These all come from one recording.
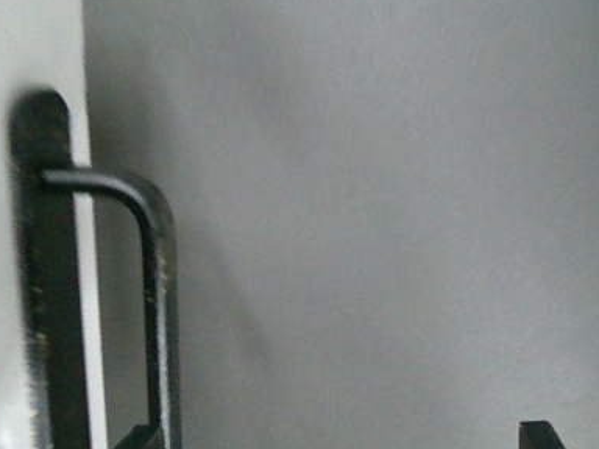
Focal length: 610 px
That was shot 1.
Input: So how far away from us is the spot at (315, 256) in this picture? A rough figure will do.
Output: 13 inches
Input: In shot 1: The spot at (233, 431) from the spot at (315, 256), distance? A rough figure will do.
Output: 4 inches
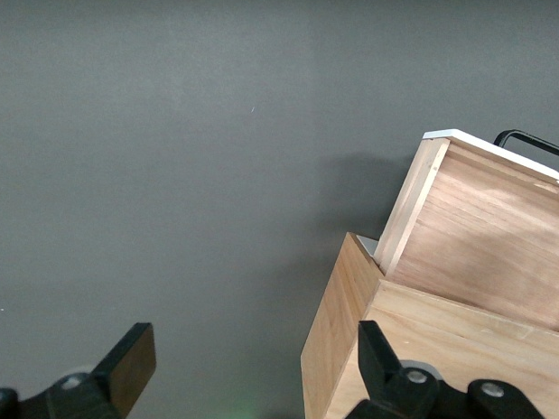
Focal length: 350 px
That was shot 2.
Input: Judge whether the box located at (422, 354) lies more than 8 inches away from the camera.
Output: yes
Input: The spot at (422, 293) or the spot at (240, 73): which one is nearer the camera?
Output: the spot at (422, 293)
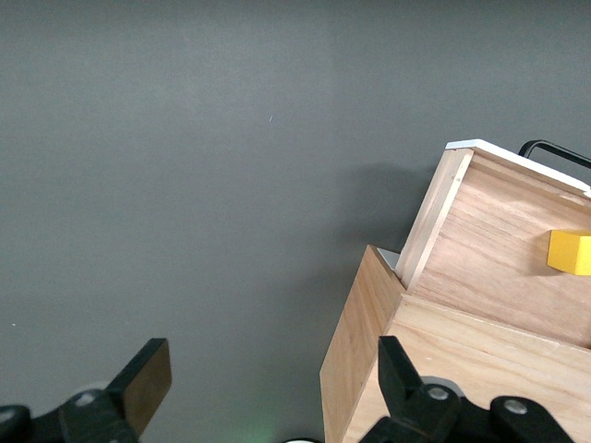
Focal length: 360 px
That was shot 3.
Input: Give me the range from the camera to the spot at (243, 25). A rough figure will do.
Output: 21 inches
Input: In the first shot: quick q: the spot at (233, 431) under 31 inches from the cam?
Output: yes
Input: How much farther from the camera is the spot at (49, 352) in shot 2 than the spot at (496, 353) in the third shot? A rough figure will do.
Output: 10 inches
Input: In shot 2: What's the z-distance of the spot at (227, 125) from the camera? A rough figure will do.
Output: 22 inches
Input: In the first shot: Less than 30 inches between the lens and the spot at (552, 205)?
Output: yes
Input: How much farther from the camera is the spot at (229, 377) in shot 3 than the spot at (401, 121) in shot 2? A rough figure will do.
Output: 4 inches
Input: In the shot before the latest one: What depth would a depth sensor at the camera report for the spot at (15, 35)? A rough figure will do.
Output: 21 inches
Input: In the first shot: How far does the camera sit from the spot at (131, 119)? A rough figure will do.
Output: 12 inches
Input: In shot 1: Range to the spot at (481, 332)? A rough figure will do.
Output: 13 inches
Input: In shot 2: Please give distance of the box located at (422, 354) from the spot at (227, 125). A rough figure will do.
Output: 17 inches
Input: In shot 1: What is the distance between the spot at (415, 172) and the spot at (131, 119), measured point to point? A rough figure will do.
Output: 6 inches
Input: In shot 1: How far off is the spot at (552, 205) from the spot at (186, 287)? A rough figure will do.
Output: 8 inches
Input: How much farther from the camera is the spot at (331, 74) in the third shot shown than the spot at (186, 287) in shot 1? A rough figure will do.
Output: 8 inches
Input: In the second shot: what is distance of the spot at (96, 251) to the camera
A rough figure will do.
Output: 24 inches
